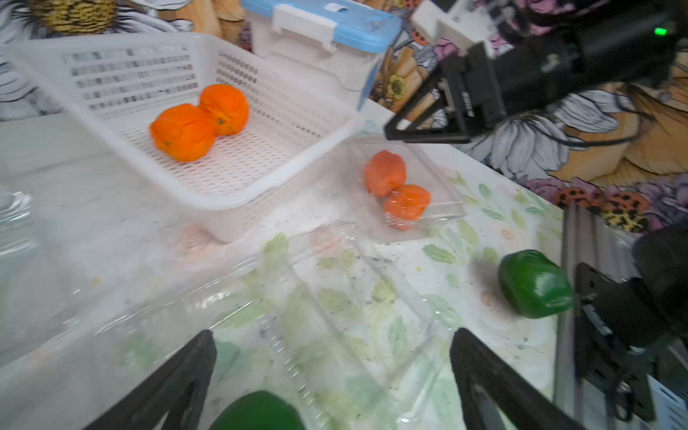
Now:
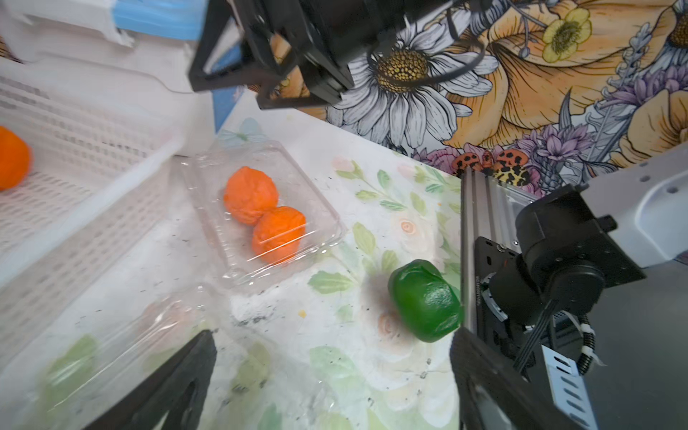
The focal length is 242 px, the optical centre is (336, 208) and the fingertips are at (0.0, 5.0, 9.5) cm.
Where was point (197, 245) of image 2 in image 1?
[342, 200]
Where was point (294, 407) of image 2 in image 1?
[415, 325]
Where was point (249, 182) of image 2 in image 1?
[388, 162]
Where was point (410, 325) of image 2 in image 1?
[519, 298]
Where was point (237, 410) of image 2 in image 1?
[376, 311]
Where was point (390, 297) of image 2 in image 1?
[497, 277]
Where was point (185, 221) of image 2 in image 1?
[332, 181]
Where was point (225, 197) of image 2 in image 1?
[364, 170]
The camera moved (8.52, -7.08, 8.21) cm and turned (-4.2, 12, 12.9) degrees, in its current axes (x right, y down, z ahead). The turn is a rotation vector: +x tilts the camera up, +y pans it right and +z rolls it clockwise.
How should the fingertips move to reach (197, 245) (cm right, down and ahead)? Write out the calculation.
Same point in image 1: (342, 200)
Lens distortion: small
Corrected for the turn = (342, 200) rotated by (4.2, -12, -12.9) degrees = (287, 187)
Parallax in x = 287 − 197 = 90 px
Pixels from centre = 287 − 336 = -49 px
Depth = (focal length × move right − pixels from centre × move ahead) ÷ parallax = (242 × 8.52 − (-49) × 8.21) ÷ 90 = (2061.84 − (-402.29)) ÷ 90 = 2464.13 ÷ 90 = 27.4 cm
Right of the camera ≈ -15.8 cm
Down from the camera ≈ 4.0 cm
Offset = (right, down, depth) − fingertips = (-15.8, 4.0, 27.4) − (0.0, 5.0, 9.5) = (-15.8, -1.0, 17.9) cm
If I closed now, would that point be between the fingertips? no
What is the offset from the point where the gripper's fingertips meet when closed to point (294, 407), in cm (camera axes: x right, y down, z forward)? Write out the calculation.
Same point in image 1: (415, 325)
Lens distortion: small
Corrected for the turn = (415, 325) rotated by (4.2, -12, -12.9) degrees = (381, 285)
Parallax in y = 285 − 407 = -122 px
Pixels from centre = 285 − 208 = 77 px
Depth = (focal length × move down − pixels from centre × move ahead) ÷ parallax = (242 × (-7.08) − 77 × 8.21) ÷ (-122) = (-1713.36 − 632.17) ÷ (-122) = -2345.53 ÷ (-122) = 19.2 cm
Right of the camera ≈ -3.4 cm
Down from the camera ≈ 14.9 cm
Offset = (right, down, depth) − fingertips = (-3.4, 14.9, 19.2) − (0.0, 5.0, 9.5) = (-3.4, 9.9, 9.7) cm
If I closed now, would that point be between the fingertips? no
